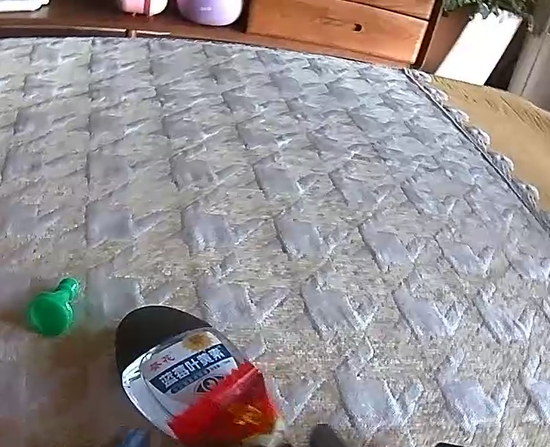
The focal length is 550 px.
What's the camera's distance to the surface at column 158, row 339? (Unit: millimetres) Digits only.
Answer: 175
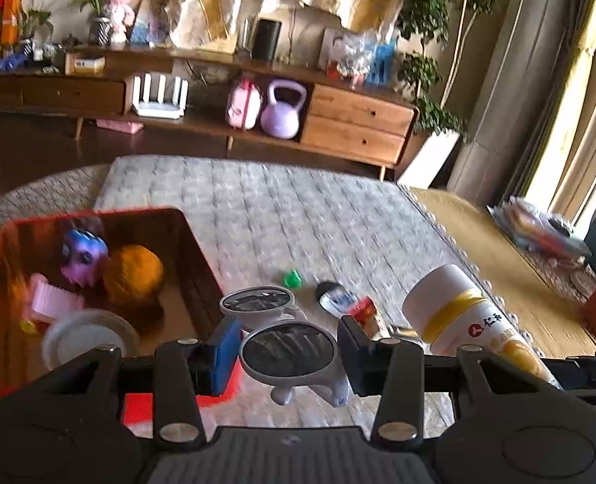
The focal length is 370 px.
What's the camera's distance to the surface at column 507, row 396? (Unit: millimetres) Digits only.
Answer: 65
